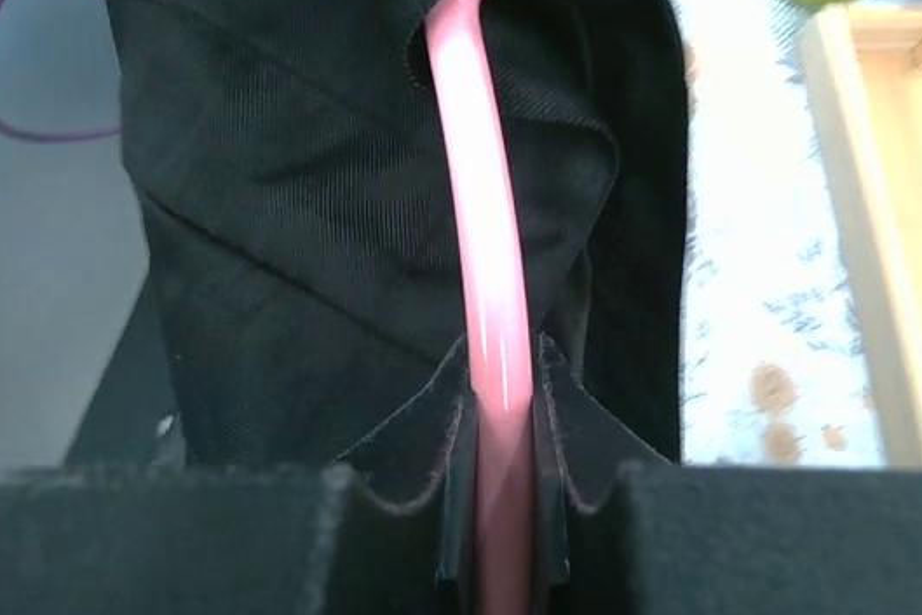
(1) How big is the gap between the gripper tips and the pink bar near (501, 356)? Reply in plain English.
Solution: Looks like 1.7 inches.
